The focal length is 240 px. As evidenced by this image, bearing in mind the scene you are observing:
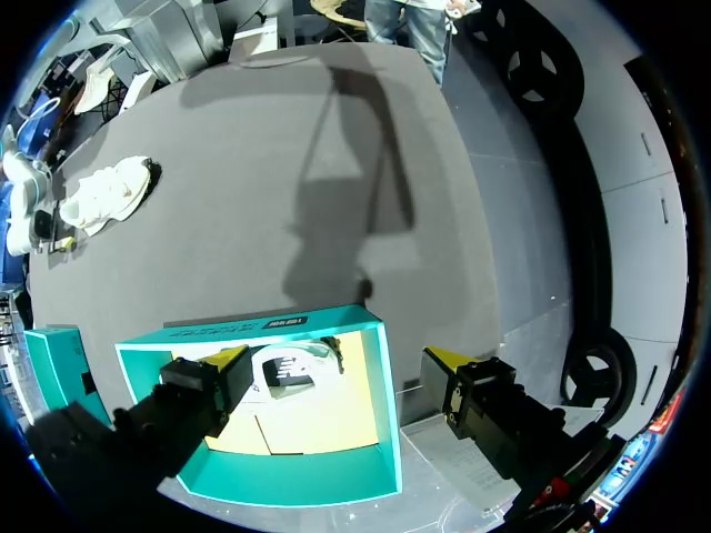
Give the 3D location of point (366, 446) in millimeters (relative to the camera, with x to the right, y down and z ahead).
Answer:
(35, 346, 351)

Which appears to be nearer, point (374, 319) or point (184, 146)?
point (374, 319)

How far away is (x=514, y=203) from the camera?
129.4 cm

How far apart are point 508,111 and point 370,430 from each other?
7.690ft

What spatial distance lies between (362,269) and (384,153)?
213 mm

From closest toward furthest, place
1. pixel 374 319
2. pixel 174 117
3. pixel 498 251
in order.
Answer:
pixel 374 319 → pixel 174 117 → pixel 498 251

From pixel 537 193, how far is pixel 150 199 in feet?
7.101

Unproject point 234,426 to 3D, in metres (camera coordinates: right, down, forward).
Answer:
(-0.213, 0.305, 0.330)

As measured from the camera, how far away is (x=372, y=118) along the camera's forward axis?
390mm

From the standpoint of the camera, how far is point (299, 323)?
0.900ft

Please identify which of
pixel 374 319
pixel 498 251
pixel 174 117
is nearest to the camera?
pixel 374 319

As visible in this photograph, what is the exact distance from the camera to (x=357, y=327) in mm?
230

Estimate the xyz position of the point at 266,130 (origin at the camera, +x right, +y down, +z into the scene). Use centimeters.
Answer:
(-15.2, -25.2, 36.7)

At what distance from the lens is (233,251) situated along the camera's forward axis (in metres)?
0.355

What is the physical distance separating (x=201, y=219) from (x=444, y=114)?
1.761 feet

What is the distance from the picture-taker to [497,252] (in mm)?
1259

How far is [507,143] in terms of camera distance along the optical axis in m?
1.315

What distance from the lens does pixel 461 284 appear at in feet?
1.292

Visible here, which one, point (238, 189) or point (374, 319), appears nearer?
point (374, 319)

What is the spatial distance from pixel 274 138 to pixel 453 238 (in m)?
0.373

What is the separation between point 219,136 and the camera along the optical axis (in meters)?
0.357

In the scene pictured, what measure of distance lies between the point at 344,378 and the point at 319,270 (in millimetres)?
183

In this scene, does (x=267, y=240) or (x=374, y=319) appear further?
(x=267, y=240)
